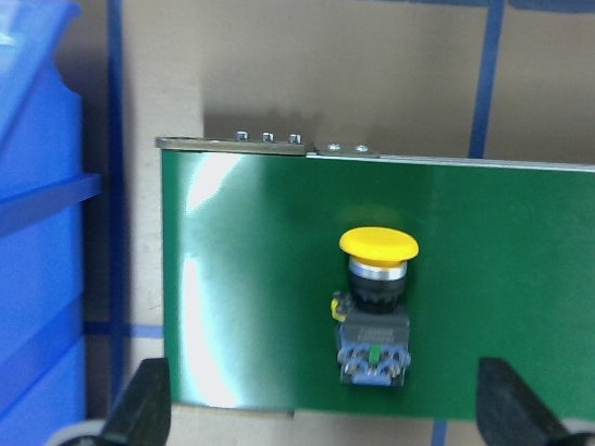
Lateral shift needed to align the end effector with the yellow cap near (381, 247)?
Right by 1.4 in
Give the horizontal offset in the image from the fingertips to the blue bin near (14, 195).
Left by 5.8 in
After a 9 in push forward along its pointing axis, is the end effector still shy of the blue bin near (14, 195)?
Nope
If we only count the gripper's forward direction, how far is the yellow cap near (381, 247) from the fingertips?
About 4.1 in
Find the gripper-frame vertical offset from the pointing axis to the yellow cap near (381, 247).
Up by 0.6 in
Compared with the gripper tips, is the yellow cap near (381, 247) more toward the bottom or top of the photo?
Top
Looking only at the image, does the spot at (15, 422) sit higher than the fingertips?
Nope
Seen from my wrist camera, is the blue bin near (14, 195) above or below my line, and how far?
Up by 1.7 in
